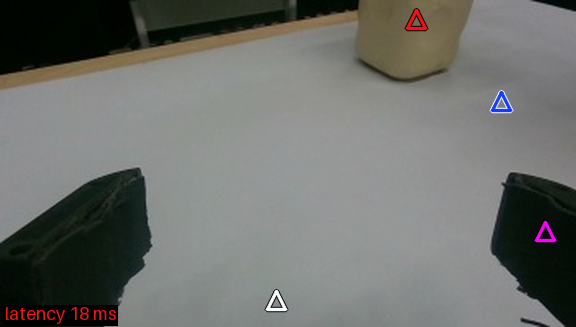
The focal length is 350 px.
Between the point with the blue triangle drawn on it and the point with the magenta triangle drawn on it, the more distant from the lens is the point with the blue triangle drawn on it.
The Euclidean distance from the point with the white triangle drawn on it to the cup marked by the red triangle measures 26.0 centimetres.
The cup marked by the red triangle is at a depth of 30.3 centimetres.
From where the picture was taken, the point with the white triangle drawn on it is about 16.5 centimetres away.
